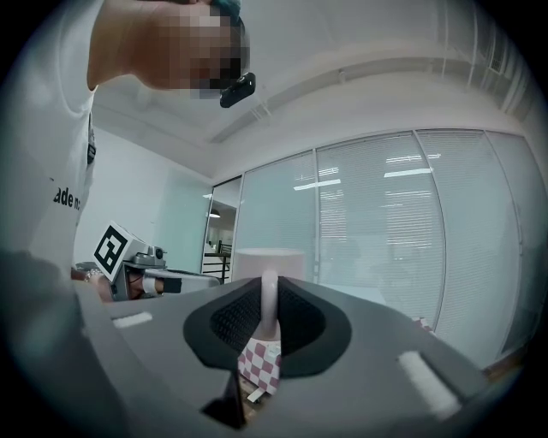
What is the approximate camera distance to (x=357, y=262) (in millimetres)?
1023

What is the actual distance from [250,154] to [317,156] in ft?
4.152

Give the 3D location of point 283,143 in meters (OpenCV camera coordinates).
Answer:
(0.140, -1.115, 1.799)

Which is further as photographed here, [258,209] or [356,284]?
[258,209]

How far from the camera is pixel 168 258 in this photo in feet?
6.380

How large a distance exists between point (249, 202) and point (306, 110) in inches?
68.70

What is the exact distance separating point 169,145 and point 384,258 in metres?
3.854

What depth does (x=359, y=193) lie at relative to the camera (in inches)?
44.83

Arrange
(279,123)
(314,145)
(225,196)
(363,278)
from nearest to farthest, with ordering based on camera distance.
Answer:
(363,278)
(314,145)
(279,123)
(225,196)

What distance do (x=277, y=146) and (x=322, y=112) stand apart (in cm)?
85.1

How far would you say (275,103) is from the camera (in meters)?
2.017

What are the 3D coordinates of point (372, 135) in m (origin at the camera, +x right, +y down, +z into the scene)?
(1.083, -0.905, 1.094)

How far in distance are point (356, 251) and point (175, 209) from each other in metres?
2.894

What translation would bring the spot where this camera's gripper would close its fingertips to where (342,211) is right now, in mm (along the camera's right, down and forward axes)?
(681, -104, 1099)

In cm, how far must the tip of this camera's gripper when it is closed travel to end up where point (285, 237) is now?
139.7

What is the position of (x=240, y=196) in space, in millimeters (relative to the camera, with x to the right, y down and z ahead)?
(-576, -345, 2111)

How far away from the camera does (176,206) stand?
214.5 cm

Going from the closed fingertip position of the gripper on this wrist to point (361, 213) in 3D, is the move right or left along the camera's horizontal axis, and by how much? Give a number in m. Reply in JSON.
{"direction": "right", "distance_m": 0.835}

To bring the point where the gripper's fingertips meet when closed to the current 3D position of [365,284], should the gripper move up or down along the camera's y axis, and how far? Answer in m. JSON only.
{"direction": "down", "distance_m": 0.547}

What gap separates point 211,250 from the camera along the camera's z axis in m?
2.739

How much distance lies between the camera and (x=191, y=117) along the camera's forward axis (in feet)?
7.039

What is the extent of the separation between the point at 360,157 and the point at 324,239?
0.980 meters

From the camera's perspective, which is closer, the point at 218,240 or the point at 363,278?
the point at 363,278

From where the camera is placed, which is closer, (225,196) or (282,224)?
(282,224)

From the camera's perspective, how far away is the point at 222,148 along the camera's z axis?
116.60 inches

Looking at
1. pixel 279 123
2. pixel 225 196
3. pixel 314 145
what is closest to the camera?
pixel 314 145

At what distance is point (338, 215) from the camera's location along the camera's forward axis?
1.219 m
